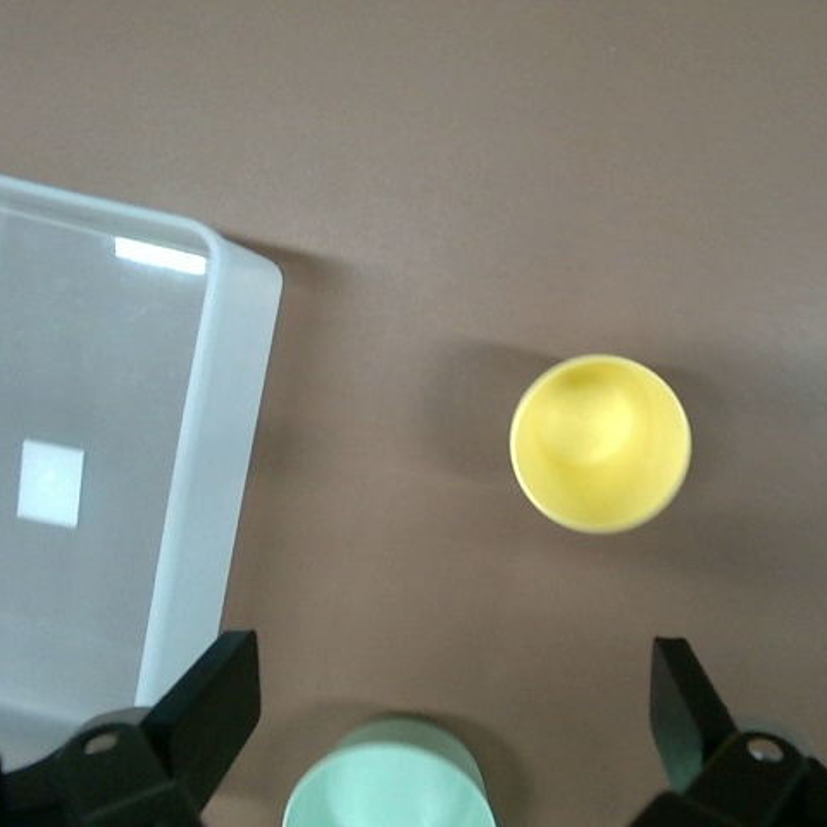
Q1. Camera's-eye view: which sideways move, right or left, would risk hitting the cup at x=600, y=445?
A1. right

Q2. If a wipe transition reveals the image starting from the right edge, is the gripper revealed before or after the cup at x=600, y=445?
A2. after

